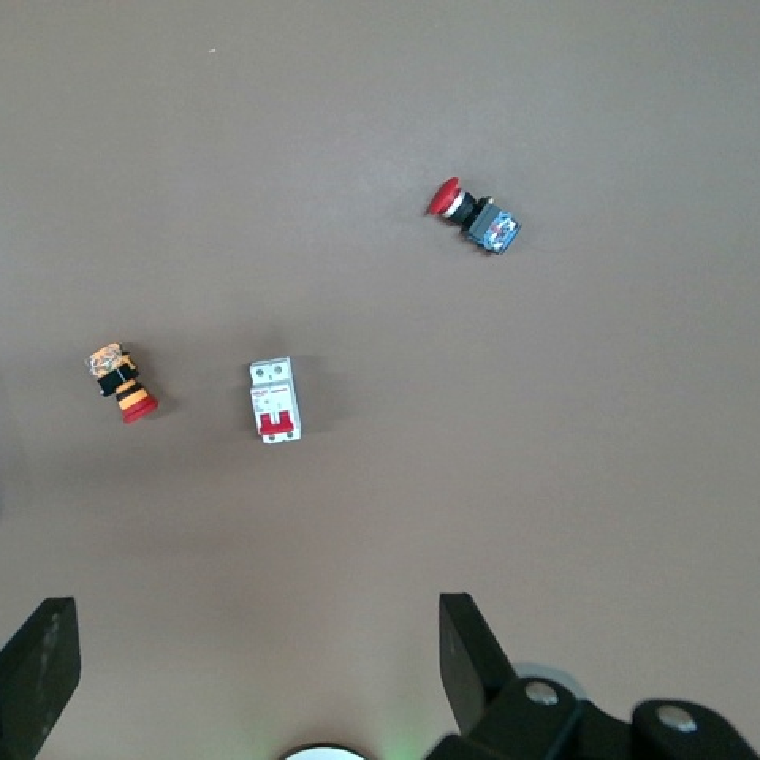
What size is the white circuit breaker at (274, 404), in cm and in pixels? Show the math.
True size ≈ 7.8 cm
Edge pixels: (267, 359), (280, 442)
Size in pixels = √((280 − 267)² + (442 − 359)²) = 84 px
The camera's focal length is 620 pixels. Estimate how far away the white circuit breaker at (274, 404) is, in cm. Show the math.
Distance = focal length × true size / size in pixels = 620 × 7.8 / 84 = 57.6 cm
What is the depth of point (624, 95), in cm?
55.1
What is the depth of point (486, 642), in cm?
12.3
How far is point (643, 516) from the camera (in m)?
0.64
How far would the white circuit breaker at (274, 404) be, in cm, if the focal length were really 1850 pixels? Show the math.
Distance = focal length × true size / size in pixels = 1850 × 7.8 / 84 = 171.8 cm
